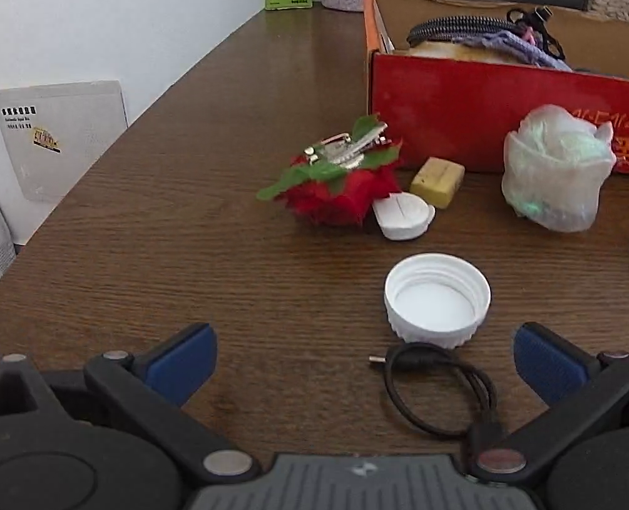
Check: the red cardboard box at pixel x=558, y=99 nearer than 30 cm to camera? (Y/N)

Y

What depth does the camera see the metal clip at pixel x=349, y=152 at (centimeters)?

21.7

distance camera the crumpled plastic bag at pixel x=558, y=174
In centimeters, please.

19.3

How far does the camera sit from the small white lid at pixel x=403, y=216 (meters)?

0.219

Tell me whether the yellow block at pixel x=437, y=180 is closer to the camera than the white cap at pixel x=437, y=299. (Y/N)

N

